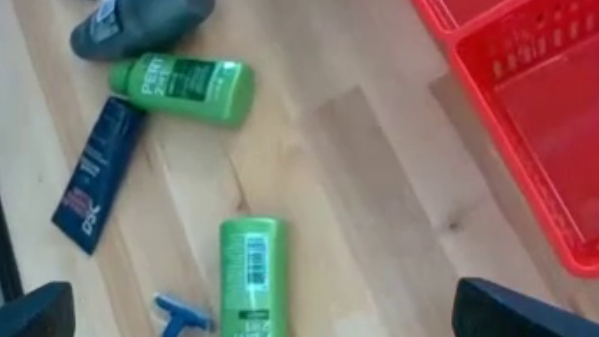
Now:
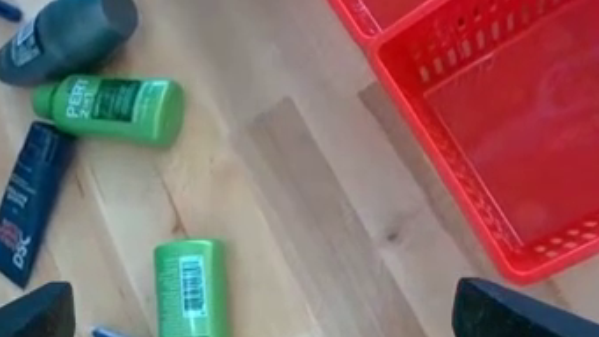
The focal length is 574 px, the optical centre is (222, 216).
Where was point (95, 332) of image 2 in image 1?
[158, 299]
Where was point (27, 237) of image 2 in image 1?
[96, 206]
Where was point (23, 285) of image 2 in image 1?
[91, 252]
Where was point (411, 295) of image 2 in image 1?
hidden
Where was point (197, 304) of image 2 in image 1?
[259, 278]
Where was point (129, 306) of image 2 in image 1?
[191, 276]
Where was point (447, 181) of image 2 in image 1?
[517, 175]
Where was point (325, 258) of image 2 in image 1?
[386, 243]
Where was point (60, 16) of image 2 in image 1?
out of view
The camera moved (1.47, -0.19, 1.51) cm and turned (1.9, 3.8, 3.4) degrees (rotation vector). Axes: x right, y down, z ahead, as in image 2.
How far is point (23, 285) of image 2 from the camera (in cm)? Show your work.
In image 1: (91, 252)
Lens distortion: small
Corrected for the turn = (91, 252) rotated by (-1.9, -3.8, -3.4) degrees = (53, 281)
Parallax in x = 53 − 23 = 30 px
Pixels from centre = 53 − 222 = -169 px
Depth = (focal length × move right − pixels from centre × move ahead) / parallax = (574 × 1.47 − (-169) × 1.51) / 30 = (843.78 − (-255.19)) / 30 = 1098.97 / 30 = 36.6 cm
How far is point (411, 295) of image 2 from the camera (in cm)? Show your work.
In image 1: hidden, so can't triangulate
Depth ≈ 27.1 cm
